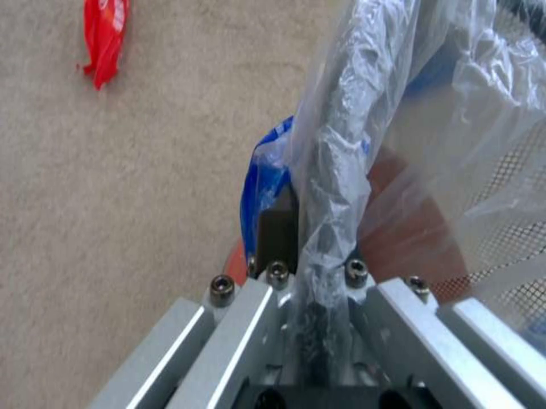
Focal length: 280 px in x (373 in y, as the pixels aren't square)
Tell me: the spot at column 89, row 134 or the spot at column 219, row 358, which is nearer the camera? the spot at column 219, row 358
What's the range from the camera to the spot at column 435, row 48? around 12.9 centimeters
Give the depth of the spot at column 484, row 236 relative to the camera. around 18.3 centimeters
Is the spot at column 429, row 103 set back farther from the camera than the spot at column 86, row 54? no
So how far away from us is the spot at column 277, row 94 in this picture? around 47.1 centimeters
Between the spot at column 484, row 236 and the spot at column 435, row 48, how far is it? around 10.8 centimeters
